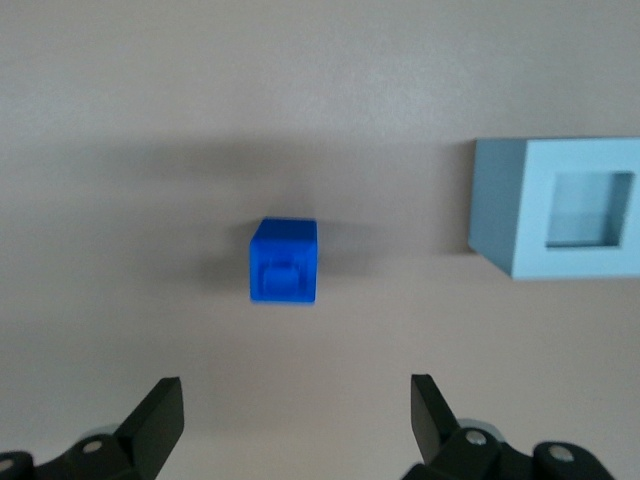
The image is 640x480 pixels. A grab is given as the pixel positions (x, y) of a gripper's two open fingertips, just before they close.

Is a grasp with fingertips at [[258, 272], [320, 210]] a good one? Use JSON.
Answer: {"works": false, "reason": "finger_hits_object"}

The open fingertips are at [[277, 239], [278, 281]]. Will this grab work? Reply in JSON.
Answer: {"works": false, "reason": "too_narrow"}

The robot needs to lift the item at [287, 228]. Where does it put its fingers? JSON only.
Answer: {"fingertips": [[240, 259], [331, 261]]}

